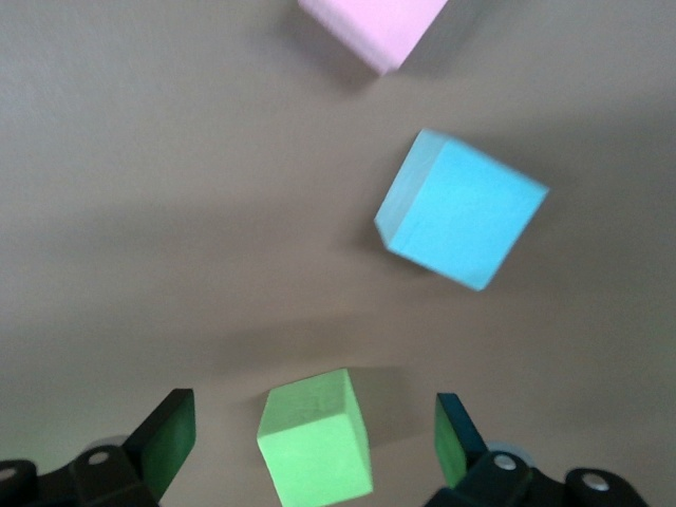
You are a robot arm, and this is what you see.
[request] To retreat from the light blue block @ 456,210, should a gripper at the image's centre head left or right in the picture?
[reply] Left.
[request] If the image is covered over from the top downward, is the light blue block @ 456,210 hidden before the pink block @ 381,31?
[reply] No.
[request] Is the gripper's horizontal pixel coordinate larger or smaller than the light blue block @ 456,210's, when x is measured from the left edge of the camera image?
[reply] Smaller.
